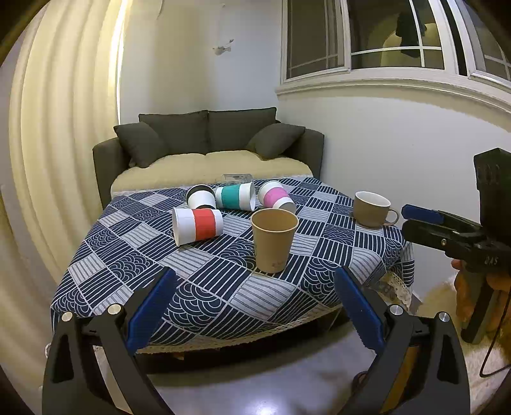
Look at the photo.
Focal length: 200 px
Tell me the width of the matt brown paper cup in the real world.
a. 5.7 cm
b. 2.9 cm
a. 5.7 cm
the depth at the glossy ceramic mug?
a. 20.0 cm
b. 41.0 cm
b. 41.0 cm
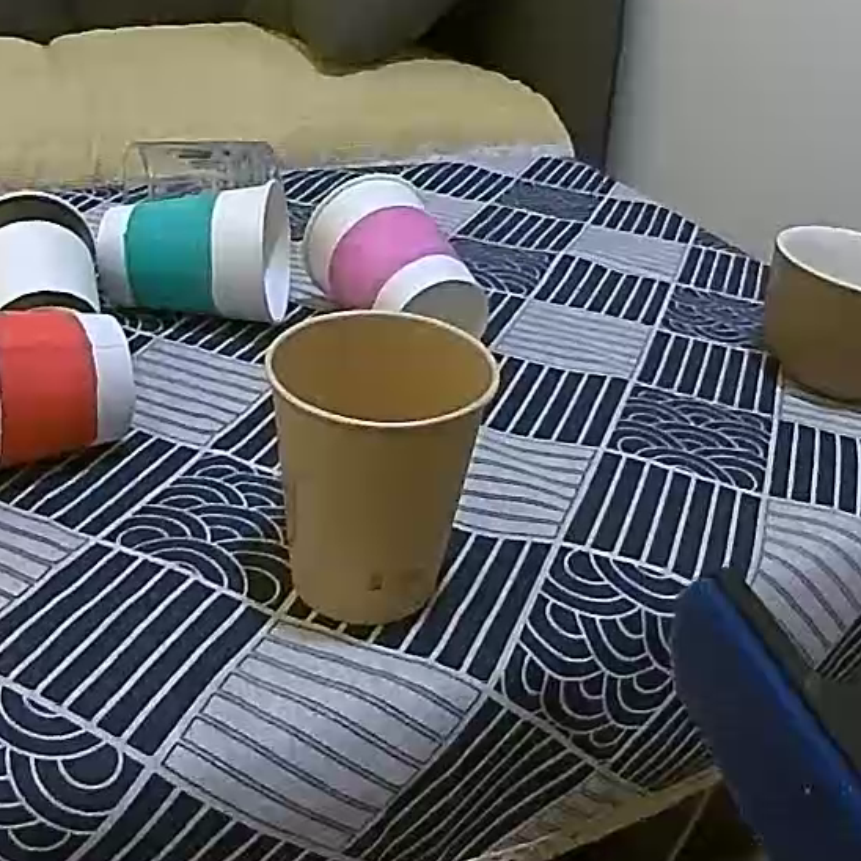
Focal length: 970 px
the depth at the red-banded cup at (8,392)?
a. 75.8 cm
b. 35.2 cm
b. 35.2 cm
